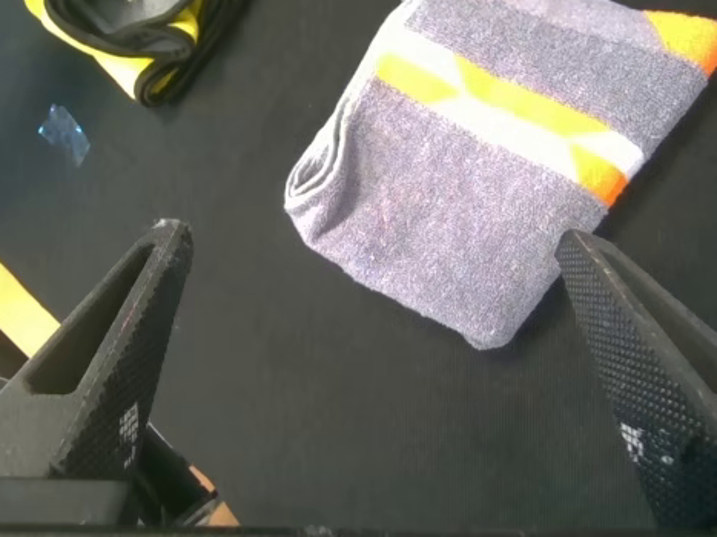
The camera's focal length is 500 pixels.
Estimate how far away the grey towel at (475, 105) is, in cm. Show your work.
Real span ≈ 16.4 cm
Edges: (377, 32), (608, 205)
Span in pixels = √((608 - 377)² + (205 - 32)²) = 289 px
Depth = focal length · real span / span in pixels = 500 · 16.4 / 289 = 28.4 cm
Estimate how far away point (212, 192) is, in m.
0.392
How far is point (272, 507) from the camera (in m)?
0.373
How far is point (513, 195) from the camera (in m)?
0.267
